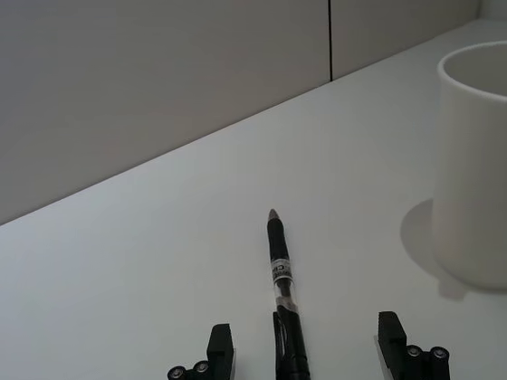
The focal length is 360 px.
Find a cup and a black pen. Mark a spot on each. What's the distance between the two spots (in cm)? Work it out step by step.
Cup: pixel (505, 204), depth: about 16.3 cm
Black pen: pixel (292, 371), depth: about 16.9 cm
Difference in the image plane: about 12.6 cm
Depth difference = 16.9 - 16.3 = 0.6 cm
Straight-line distance = sqrt(difference in the image plane^2 + depth difference^2) = sqrt(12.6^2 + 0.6^2) = 12.6 cm
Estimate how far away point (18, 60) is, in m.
0.262
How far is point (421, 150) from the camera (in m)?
0.336
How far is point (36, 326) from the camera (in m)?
0.219
